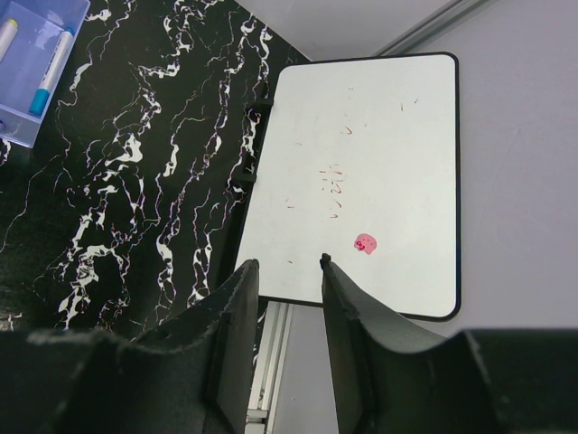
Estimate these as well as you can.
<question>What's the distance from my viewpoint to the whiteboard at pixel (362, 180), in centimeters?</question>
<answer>50.5</answer>
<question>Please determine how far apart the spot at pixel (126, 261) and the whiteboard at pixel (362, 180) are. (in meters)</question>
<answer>0.332</answer>
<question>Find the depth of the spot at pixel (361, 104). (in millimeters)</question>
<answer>558</answer>
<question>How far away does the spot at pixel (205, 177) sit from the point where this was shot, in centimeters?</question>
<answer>52.9</answer>
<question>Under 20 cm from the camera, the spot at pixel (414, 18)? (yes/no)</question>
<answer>no</answer>
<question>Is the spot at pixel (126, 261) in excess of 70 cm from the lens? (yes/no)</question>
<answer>no</answer>
